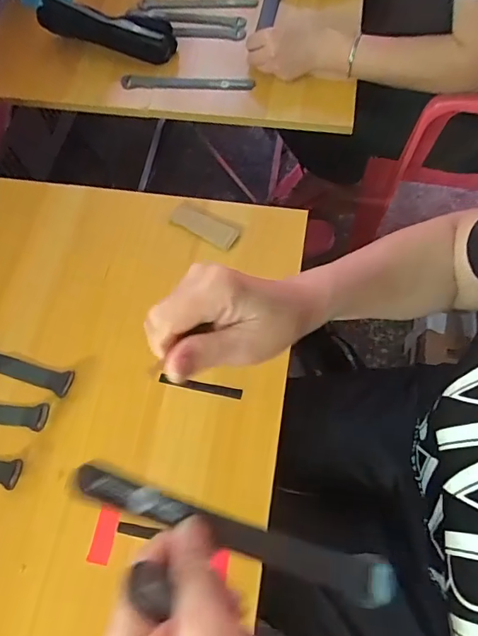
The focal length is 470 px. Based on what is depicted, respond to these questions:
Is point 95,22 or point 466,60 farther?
point 95,22

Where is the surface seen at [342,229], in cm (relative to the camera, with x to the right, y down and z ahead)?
(26.0, -22.2, 117.5)

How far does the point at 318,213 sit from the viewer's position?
1212 mm

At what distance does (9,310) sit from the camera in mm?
517

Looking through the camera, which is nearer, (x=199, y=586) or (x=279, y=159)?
(x=199, y=586)

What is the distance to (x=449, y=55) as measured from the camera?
1.924 ft

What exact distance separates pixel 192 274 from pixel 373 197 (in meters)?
0.962

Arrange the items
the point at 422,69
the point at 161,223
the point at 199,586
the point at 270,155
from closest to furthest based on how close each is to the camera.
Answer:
the point at 199,586
the point at 161,223
the point at 422,69
the point at 270,155

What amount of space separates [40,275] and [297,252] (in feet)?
0.998

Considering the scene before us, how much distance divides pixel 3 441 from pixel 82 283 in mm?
183

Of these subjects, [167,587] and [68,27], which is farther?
[68,27]

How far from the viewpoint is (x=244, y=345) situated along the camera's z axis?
28.9 cm

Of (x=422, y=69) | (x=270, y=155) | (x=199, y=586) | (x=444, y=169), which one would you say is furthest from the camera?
(x=270, y=155)

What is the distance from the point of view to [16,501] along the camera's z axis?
42.9 centimetres

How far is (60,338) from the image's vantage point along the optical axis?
1.625 feet

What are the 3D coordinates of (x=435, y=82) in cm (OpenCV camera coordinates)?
(26.4, -31.8, 63.0)

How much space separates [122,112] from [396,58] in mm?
399

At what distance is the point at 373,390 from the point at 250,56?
0.518m

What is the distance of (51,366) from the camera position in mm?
482

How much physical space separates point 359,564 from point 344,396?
0.272m

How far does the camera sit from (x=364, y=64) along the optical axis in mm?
657

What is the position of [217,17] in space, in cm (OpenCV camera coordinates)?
(-3.7, -50.8, 78.9)

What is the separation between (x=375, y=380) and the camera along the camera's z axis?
1.777ft
